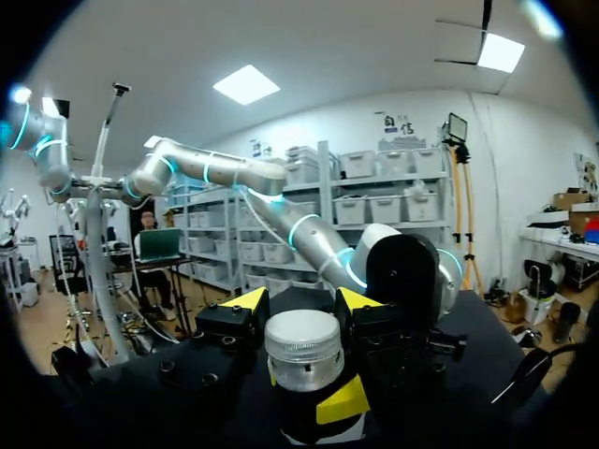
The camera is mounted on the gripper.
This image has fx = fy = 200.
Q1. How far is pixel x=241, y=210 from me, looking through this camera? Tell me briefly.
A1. Maybe 2.21 m.

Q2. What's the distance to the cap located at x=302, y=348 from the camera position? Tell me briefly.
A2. Somewhere near 0.08 m.

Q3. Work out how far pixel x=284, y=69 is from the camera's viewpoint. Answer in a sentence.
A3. Pixel x=284, y=69 sits about 1.61 m away.

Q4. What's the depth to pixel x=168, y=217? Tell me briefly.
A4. About 2.94 m.

